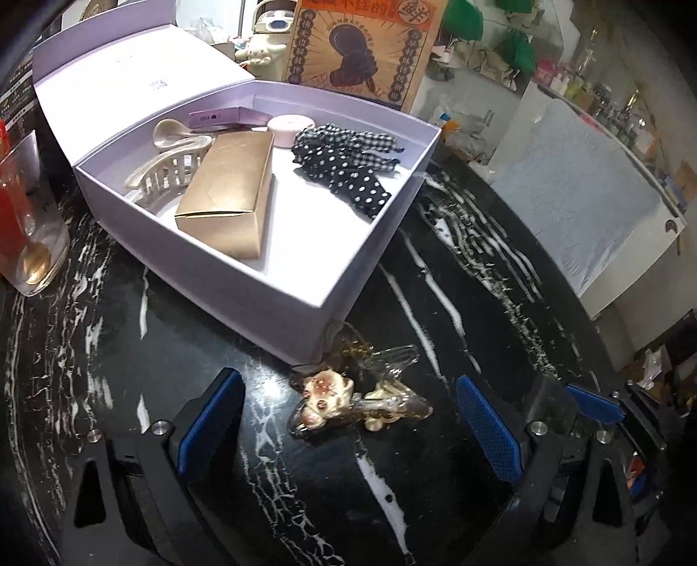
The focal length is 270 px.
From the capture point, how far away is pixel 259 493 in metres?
0.087

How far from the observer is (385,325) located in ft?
0.477

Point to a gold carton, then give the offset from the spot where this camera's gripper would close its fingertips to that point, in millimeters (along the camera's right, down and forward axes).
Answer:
(228, 194), offset (-61, -87, -8)

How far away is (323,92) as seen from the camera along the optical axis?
214mm

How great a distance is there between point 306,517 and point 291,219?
0.173 m

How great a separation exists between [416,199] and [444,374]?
0.506 feet

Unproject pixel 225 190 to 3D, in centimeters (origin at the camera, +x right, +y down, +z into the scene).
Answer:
(-6.5, -5.5, 12.3)

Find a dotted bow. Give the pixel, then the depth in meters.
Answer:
(349, 168), 0.181 meters

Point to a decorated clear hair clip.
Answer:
(352, 392)

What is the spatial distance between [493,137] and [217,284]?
2.259 m

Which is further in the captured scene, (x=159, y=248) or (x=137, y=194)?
(x=137, y=194)

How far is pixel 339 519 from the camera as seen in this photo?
86 millimetres

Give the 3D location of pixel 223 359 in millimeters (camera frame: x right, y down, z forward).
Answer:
(-60, 32, 118)

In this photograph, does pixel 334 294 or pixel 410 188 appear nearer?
pixel 334 294

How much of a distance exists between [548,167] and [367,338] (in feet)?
2.541

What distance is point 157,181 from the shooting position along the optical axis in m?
0.144

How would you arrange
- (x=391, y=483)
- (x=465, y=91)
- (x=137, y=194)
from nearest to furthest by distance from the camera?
(x=391, y=483) < (x=137, y=194) < (x=465, y=91)

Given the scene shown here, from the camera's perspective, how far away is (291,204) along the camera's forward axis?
182mm

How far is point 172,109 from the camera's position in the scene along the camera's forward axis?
15.7cm

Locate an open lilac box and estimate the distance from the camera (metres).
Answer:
(305, 300), 0.076 metres

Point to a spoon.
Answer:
[35,264]

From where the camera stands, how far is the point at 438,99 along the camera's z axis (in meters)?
1.574
